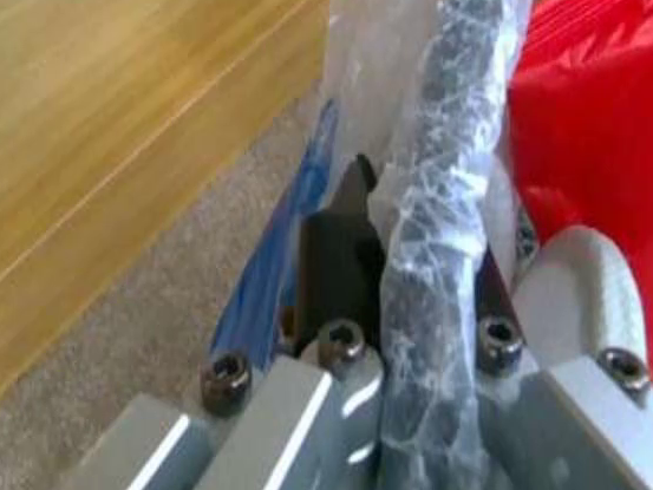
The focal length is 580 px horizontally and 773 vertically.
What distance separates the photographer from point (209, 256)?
427 mm

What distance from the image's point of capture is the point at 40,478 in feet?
1.173

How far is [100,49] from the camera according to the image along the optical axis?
0.370 meters

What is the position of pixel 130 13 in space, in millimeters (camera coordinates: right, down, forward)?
(-133, -118, 384)

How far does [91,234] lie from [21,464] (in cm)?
11.6

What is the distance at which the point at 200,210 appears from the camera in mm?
438

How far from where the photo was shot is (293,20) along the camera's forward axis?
1.370 ft

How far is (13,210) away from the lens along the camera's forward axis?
0.321m

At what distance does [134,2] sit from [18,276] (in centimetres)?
15.8

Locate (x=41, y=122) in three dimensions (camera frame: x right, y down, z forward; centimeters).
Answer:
(-17.2, -5.6, 34.3)

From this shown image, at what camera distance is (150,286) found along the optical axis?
413 mm

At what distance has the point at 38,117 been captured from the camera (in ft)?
1.129

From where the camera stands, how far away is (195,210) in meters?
0.437

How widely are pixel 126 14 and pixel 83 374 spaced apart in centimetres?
18.3

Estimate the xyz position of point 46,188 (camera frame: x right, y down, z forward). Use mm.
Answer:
(-161, -25, 329)
